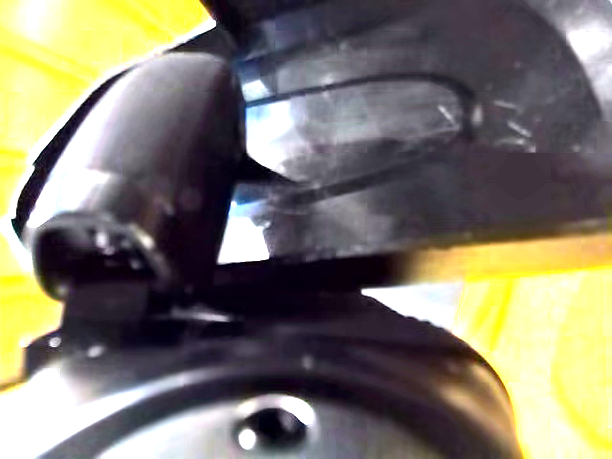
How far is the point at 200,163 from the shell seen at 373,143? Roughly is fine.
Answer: The segment joining the point at 200,163 and the shell seen at 373,143 has a length of 5cm.
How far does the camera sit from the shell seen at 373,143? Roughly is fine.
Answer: The camera is separated from the shell seen at 373,143 by 8cm.
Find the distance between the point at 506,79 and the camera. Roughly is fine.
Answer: The point at 506,79 is at a depth of 8cm.
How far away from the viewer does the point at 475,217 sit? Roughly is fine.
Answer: Seen from the camera, the point at 475,217 lies at a depth of 7cm.
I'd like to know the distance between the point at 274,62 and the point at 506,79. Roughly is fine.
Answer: The segment joining the point at 274,62 and the point at 506,79 has a length of 7cm.
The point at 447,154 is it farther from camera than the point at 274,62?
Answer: no
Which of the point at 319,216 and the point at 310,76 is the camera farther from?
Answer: For the point at 319,216 versus the point at 310,76, the deeper object is the point at 310,76.
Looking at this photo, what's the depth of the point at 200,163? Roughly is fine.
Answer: The camera is separated from the point at 200,163 by 6cm.
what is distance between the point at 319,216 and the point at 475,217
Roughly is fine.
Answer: The straight-line distance between the point at 319,216 and the point at 475,217 is 4cm.
